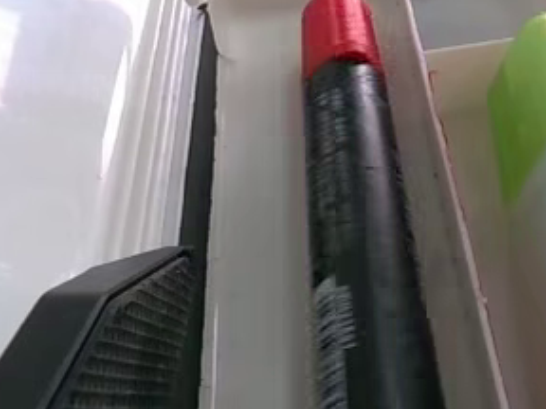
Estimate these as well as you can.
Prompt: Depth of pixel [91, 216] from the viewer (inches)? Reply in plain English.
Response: 5.1 inches or so.

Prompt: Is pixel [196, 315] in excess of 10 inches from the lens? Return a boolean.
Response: false

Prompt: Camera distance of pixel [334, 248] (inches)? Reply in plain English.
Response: Estimated at 4.5 inches.

